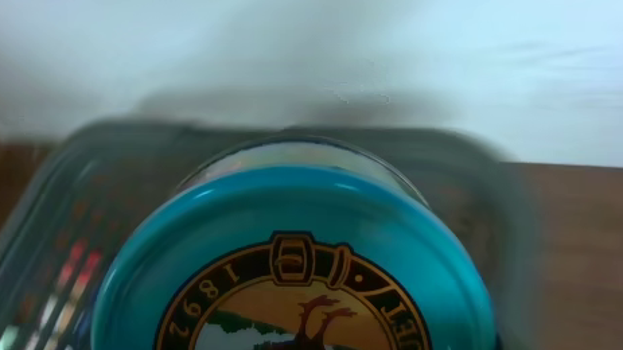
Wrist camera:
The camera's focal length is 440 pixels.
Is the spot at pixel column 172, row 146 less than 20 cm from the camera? no
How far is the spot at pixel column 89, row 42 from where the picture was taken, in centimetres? about 57.3 cm
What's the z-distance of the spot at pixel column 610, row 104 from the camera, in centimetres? about 43.4 cm
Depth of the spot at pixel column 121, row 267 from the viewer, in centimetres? about 7.2 cm
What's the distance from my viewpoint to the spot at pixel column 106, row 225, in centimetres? about 47.5 cm
